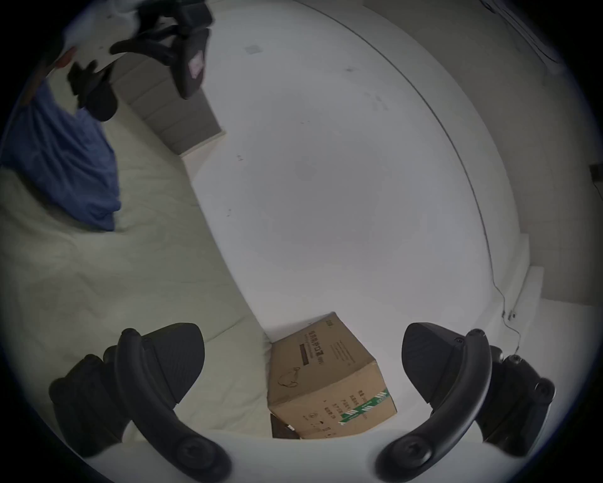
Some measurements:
Measured in 3D, the distance from pixel (433, 210) to pixel (165, 287) is 184.8 cm.
Seen from the camera, pixel (388, 126) lies at a depth of 128.5 cm.
The range from the camera to pixel (245, 391) is 46.3 cm.
